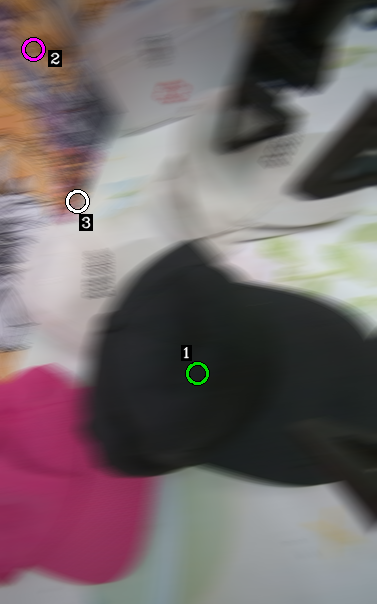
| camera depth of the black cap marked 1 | 15.1 cm |
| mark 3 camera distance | 54.7 cm |
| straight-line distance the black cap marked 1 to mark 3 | 55.3 cm |
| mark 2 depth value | 46.3 cm |
